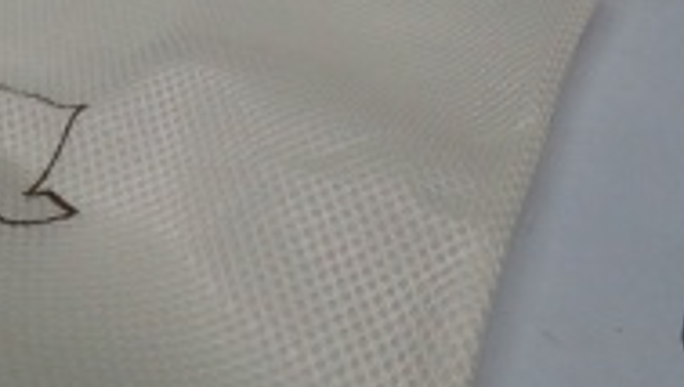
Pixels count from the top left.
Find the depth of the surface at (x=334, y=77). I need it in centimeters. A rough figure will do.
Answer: about 27cm
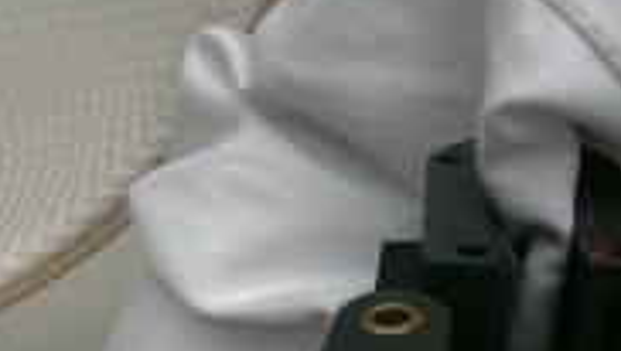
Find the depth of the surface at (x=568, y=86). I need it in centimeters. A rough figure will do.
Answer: about 9cm
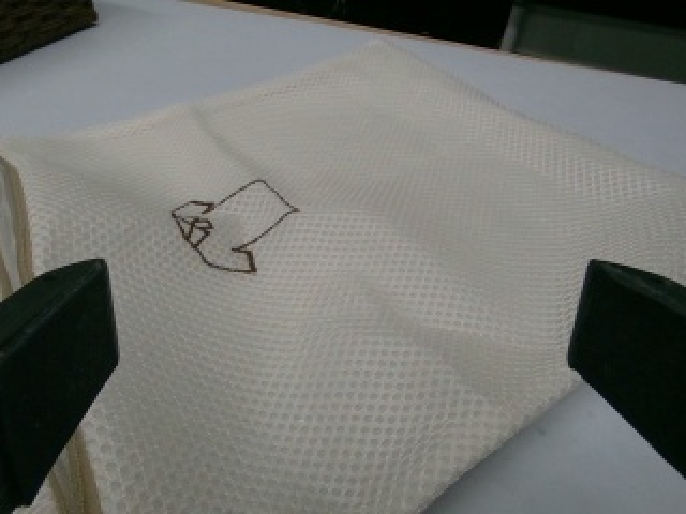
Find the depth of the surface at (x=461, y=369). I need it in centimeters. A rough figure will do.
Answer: about 17cm
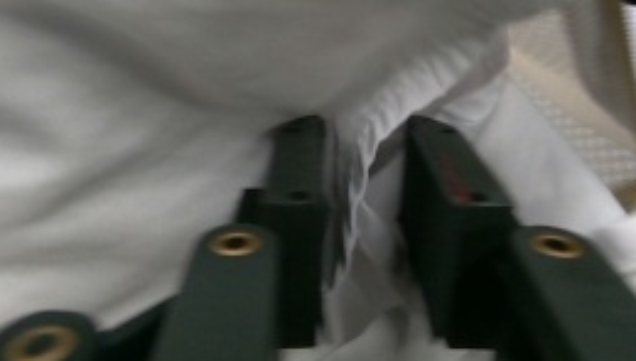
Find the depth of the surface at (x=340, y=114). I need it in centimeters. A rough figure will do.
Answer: about 12cm
